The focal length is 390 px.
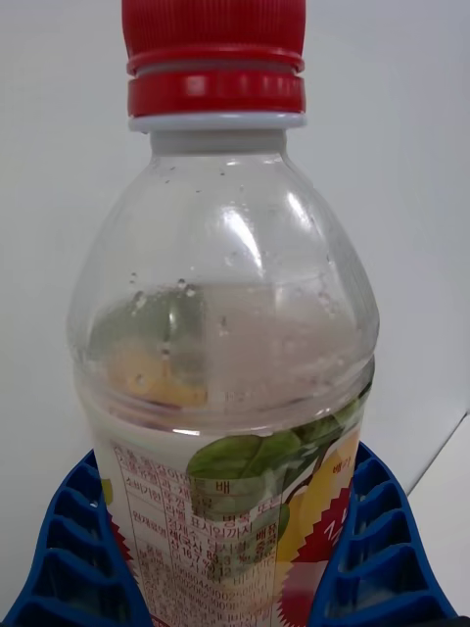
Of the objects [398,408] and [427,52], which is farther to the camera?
[398,408]

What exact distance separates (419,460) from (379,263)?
34.7cm

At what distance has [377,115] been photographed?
0.27 meters

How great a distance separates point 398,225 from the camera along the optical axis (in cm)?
32.5

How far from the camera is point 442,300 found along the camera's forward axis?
0.42 metres

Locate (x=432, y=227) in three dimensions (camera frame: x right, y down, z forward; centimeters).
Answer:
(18.9, -8.4, 36.5)

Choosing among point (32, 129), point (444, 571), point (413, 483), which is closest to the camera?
point (32, 129)

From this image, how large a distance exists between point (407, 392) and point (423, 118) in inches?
10.99

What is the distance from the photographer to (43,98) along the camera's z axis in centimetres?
18.9

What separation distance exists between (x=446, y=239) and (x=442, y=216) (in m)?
0.03

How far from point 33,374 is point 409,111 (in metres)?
0.32

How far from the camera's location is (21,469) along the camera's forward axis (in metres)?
0.21

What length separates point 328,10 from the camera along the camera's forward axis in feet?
0.73

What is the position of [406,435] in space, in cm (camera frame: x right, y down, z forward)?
(21.4, 14.8, 47.3)

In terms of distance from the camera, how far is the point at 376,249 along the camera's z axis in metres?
0.31

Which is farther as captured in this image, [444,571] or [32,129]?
[444,571]

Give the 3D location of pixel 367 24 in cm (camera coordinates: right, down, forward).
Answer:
(8.6, -18.7, 24.5)

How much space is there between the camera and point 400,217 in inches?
12.81

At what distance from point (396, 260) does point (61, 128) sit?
0.28 m

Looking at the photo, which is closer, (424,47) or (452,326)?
(424,47)

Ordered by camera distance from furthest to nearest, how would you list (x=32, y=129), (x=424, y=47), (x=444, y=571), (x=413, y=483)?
1. (x=413, y=483)
2. (x=444, y=571)
3. (x=424, y=47)
4. (x=32, y=129)

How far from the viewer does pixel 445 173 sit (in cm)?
35.5

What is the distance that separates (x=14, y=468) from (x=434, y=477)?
54.0 centimetres
